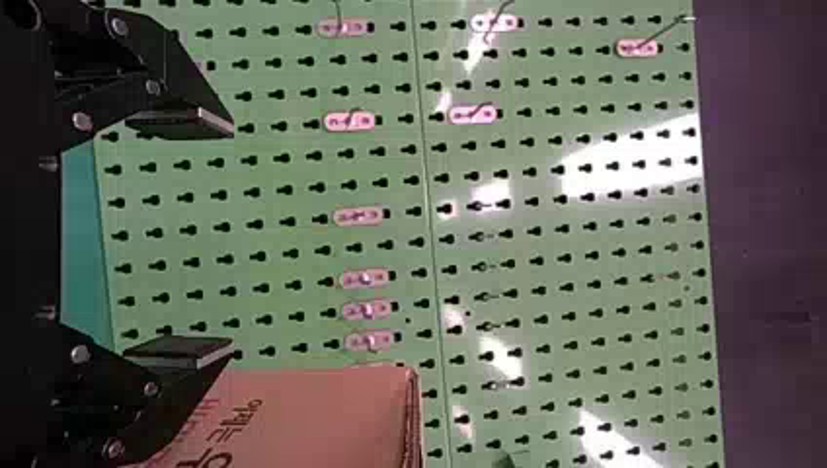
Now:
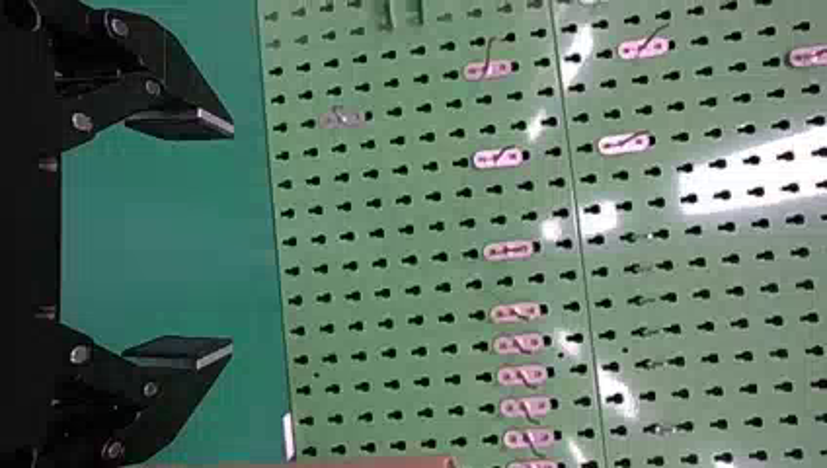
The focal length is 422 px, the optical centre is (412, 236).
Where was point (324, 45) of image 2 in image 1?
out of view
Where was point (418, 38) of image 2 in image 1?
out of view
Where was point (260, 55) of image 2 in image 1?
out of view
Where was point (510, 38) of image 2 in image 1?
out of view
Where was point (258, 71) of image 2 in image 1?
out of view
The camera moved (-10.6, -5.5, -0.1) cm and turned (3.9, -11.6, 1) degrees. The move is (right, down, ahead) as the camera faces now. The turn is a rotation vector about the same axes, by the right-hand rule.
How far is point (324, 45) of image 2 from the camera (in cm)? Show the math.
In image 1: out of view, so can't triangulate
Estimated depth: about 71.1 cm
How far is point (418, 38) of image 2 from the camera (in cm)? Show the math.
In image 1: out of view, so can't triangulate
Estimated depth: about 69.7 cm
